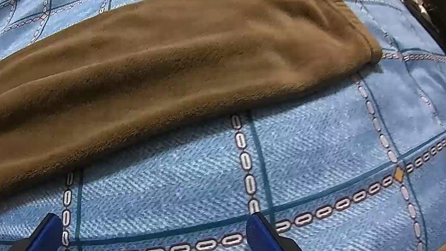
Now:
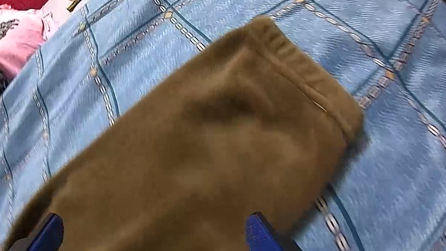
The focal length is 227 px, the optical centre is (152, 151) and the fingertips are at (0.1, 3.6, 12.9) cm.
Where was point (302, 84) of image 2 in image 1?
[348, 19]
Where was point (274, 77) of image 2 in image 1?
[330, 11]
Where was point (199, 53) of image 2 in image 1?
out of view
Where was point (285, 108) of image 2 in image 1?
[335, 25]
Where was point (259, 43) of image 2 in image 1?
out of view
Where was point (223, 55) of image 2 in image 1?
out of view
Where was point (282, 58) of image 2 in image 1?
[338, 6]
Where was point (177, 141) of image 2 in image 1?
[258, 10]
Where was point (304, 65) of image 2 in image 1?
[350, 14]
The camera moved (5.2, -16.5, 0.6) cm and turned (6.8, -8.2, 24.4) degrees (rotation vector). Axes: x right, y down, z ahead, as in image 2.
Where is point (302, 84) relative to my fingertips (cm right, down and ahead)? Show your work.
In image 1: (348, 19)
Lens distortion: too large to triangulate
Depth ≈ 13.5 cm
Right of the camera ≈ 11.1 cm
Down from the camera ≈ -5.0 cm
Offset = (right, down, depth) - fingertips = (11.1, -5.0, 13.5) - (0.1, 3.6, 12.9) = (11.0, -8.6, 0.6) cm
Between the fingers? no
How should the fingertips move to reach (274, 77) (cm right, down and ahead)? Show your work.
In image 1: (330, 11)
Lens distortion: too large to triangulate
Depth ≈ 15.3 cm
Right of the camera ≈ 9.6 cm
Down from the camera ≈ -5.9 cm
Offset = (right, down, depth) - fingertips = (9.6, -5.9, 15.3) - (0.1, 3.6, 12.9) = (9.5, -9.5, 2.4) cm
Between the fingers? no
